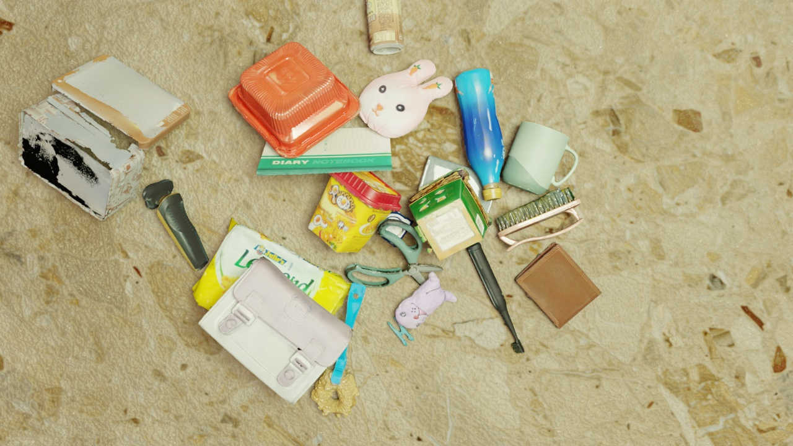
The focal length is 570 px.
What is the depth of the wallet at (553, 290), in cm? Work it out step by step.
Endpoints: (533, 259), (580, 311)
Actual size ≈ 12.3 cm
Apparent size = √((580 − 533)² + (311 − 259)²) = 70 px
Distance from the camera = focal length × actual size ÷ apparent size = 570 × 12.3 ÷ 70 = 100.2 cm
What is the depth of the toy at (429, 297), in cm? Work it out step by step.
Endpoints: (395, 320), (439, 281)
Actual size ≈ 10.3 cm
Apparent size = √((439 − 395)² + (320 − 281)²) = 59 px
Distance from the camera = focal length × actual size ÷ apparent size = 570 × 10.3 ÷ 59 = 99.5 cm
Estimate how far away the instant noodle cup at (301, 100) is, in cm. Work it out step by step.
Endpoints: (257, 62), (328, 135)
Actual size ≈ 16.4 cm
Apparent size = √((328 − 257)² + (135 − 62)²) = 102 px
Distance from the camera = focal length × actual size ÷ apparent size = 570 × 16.4 ÷ 102 = 91.6 cm
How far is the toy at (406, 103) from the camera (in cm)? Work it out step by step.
Endpoints: (433, 62), (369, 128)
Actual size ≈ 15.4 cm
Apparent size = √((433 − 369)² + (128 − 62)²) = 92 px
Distance from the camera = focal length × actual size ÷ apparent size = 570 × 15.4 ÷ 92 = 95.4 cm
